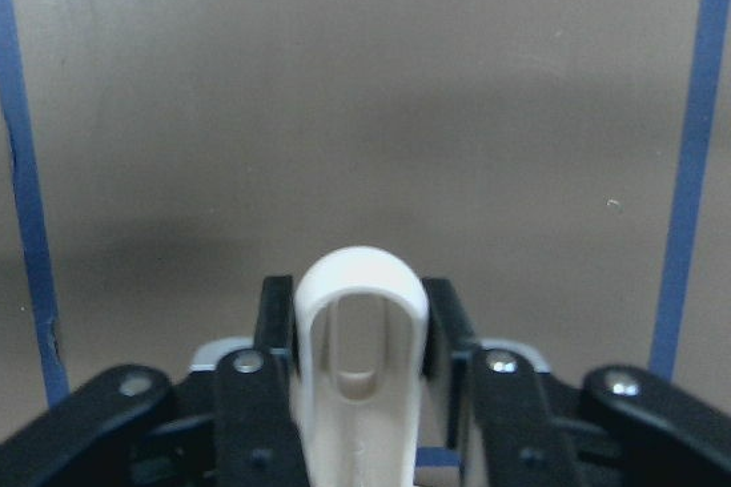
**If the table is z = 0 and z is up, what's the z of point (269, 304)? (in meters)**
0.088 m

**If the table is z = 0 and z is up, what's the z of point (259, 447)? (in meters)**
0.140 m

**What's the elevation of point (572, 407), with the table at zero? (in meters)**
0.118 m

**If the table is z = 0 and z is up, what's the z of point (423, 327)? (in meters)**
0.087 m

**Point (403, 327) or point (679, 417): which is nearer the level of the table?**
Point (403, 327)

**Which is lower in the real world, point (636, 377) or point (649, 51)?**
Point (649, 51)

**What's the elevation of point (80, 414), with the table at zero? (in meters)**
0.131 m

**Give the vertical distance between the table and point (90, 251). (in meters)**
0.000 m

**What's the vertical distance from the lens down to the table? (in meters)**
0.210 m

